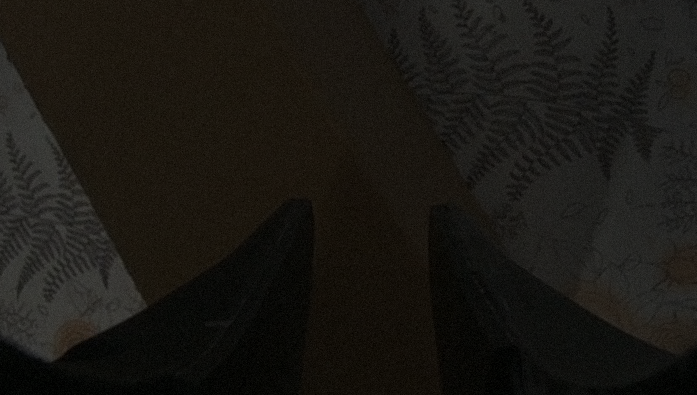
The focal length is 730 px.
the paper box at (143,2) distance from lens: 18.4 cm
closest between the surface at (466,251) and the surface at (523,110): The surface at (466,251)
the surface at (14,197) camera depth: 45.3 cm
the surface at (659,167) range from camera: 32.3 cm
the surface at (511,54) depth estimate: 34.0 cm
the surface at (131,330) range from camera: 8.3 cm
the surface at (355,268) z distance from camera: 17.6 cm
